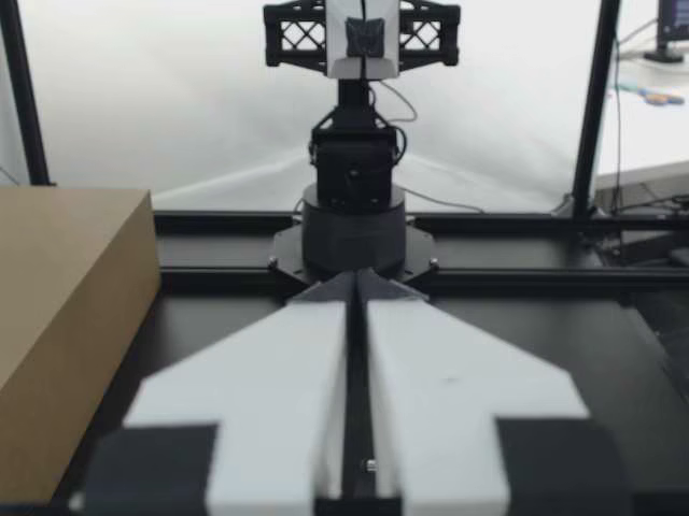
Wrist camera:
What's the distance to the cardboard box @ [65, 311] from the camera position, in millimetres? approx. 527 mm
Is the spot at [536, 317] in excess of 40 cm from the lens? yes
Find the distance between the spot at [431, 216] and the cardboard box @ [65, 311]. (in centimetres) approx. 53.0 cm
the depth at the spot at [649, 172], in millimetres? approx. 1162 mm
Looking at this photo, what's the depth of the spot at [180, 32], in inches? approx. 35.5 in
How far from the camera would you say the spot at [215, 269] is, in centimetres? approx. 79.7 cm
